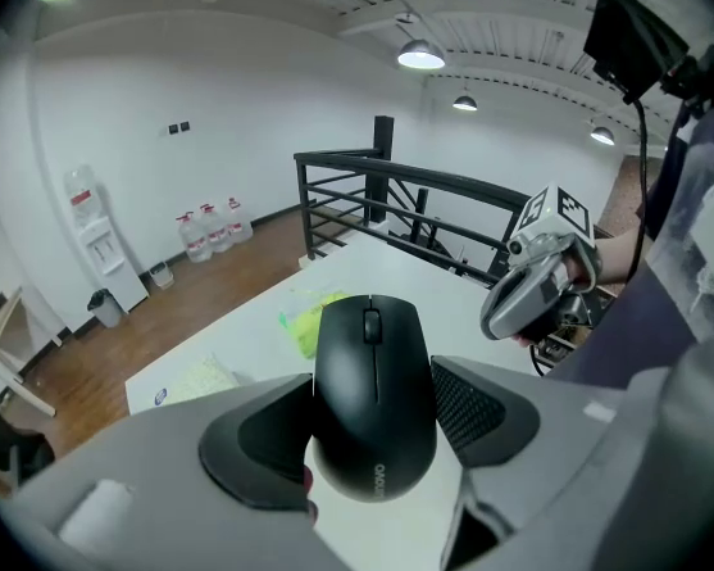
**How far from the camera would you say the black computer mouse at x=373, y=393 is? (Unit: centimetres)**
Roughly 8.9 cm from the viewpoint.

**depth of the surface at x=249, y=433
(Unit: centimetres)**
Depth: 5.6 cm.

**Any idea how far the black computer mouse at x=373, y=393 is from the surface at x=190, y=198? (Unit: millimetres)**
Approximately 2576 mm.

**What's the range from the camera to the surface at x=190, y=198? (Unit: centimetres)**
I'd estimate 161.9 cm.

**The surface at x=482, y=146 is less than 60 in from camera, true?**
No

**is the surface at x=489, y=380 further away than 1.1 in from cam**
Yes

